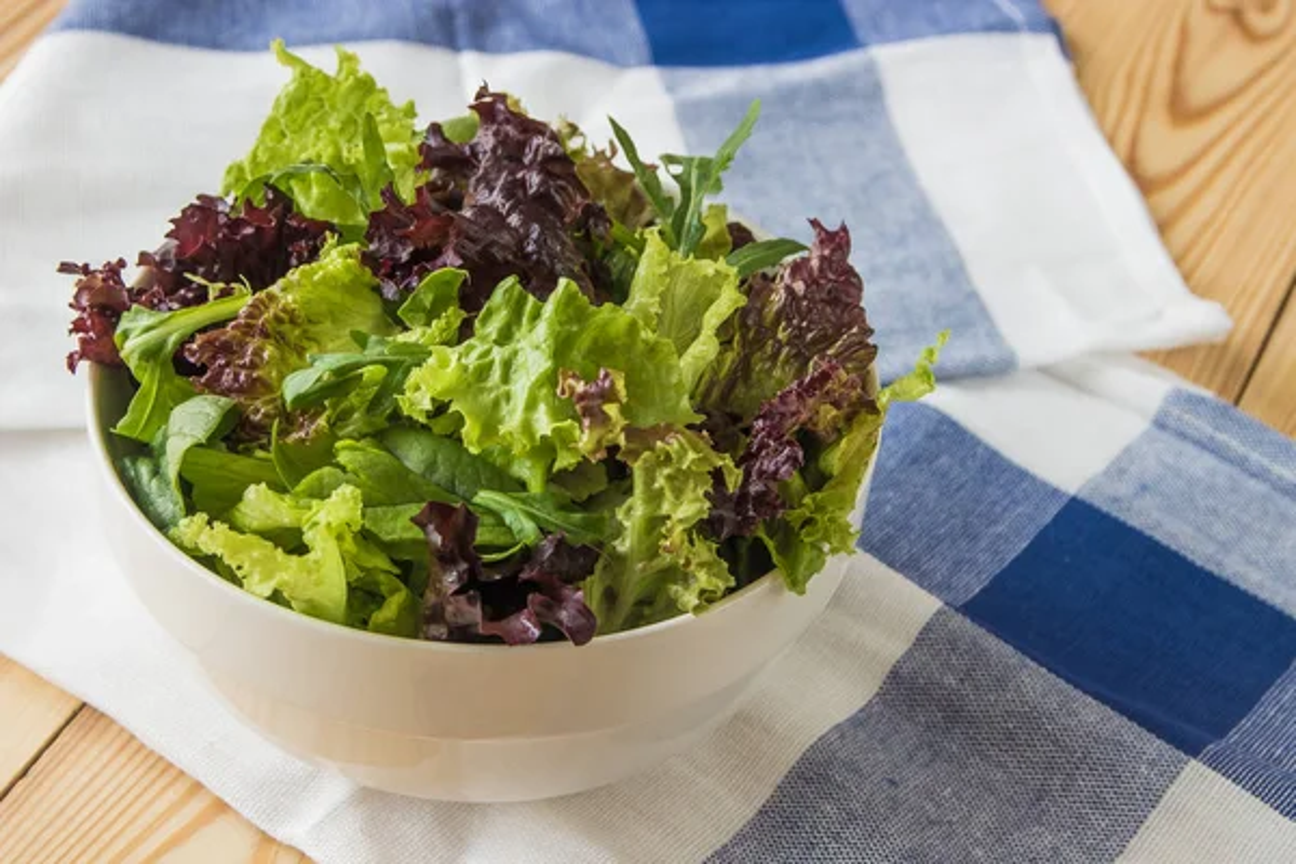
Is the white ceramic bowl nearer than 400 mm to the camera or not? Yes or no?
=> no
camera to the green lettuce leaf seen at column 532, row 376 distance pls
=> 526 mm
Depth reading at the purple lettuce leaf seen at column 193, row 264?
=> 591 mm
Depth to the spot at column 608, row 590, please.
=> 541 mm
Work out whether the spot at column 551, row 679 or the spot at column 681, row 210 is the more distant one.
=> the spot at column 681, row 210
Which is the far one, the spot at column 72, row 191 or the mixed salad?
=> the spot at column 72, row 191
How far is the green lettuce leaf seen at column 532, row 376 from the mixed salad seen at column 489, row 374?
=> 11 mm
